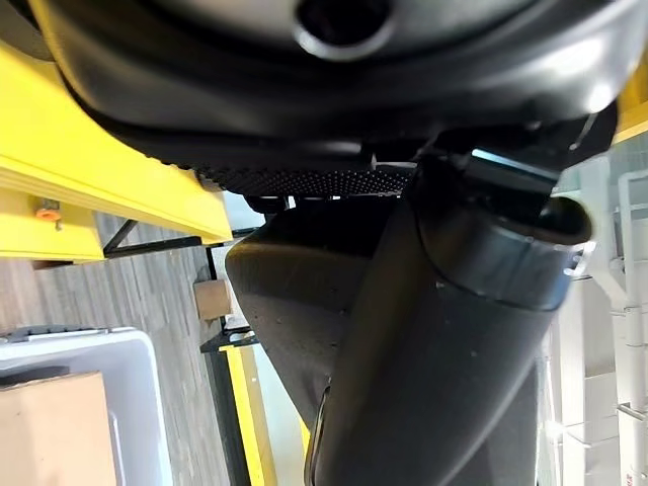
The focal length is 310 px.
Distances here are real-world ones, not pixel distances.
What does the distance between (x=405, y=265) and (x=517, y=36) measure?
0.136ft

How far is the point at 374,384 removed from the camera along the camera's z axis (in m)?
0.077

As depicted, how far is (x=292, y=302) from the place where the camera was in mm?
99

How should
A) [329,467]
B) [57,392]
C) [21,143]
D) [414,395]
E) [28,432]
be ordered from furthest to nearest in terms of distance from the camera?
[57,392] → [28,432] → [21,143] → [329,467] → [414,395]

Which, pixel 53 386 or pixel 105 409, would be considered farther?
pixel 105 409

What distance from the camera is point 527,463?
0.309 ft

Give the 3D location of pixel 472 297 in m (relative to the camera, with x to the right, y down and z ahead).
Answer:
(0.027, 0.008, 0.062)

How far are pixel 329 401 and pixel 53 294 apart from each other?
114.7 centimetres

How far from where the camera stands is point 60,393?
46.2 centimetres

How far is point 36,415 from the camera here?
42.0cm

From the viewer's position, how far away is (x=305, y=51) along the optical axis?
4.5 centimetres

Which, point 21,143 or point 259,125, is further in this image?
point 21,143

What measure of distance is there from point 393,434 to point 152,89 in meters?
0.092

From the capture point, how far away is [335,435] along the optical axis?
0.090 m

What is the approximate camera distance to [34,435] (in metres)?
0.411

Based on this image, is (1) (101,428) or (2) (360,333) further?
(1) (101,428)

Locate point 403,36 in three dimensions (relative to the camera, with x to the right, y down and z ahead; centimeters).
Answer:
(0.9, -3.0, 4.1)

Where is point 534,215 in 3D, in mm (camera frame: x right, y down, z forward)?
(37, -8, 57)

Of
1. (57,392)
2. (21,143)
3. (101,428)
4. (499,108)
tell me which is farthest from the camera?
(101,428)

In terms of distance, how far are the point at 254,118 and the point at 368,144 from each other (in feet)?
0.068

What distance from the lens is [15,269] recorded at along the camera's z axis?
785 millimetres

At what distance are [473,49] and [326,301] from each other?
0.232ft

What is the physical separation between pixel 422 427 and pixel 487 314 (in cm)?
3.5
